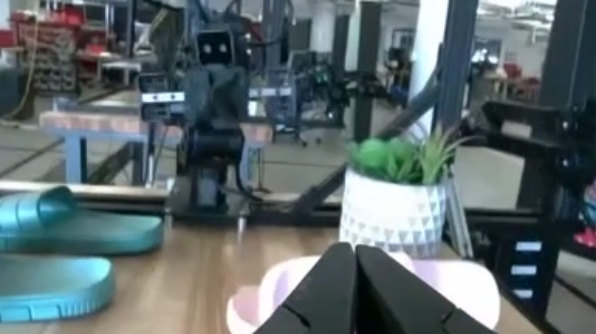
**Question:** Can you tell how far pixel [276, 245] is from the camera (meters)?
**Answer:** Roughly 0.707 m.

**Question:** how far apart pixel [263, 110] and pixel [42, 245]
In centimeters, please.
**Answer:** Roughly 31.4 cm.

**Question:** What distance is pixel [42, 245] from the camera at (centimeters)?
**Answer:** Roughly 60.9 cm.

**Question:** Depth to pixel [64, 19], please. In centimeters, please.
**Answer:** Roughly 475.7 cm.

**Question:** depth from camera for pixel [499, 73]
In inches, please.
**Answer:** Roughly 168.1 in.

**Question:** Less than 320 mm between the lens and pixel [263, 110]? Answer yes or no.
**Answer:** No.

